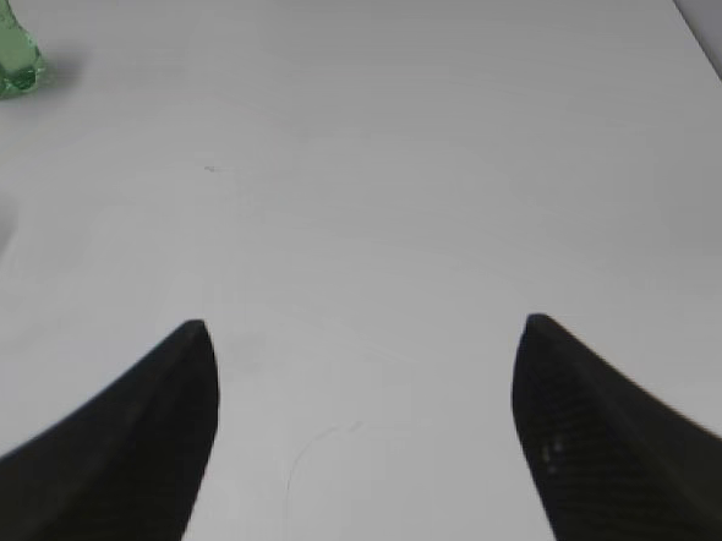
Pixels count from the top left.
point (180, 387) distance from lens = 100mm
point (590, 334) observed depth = 291mm
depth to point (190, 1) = 520mm
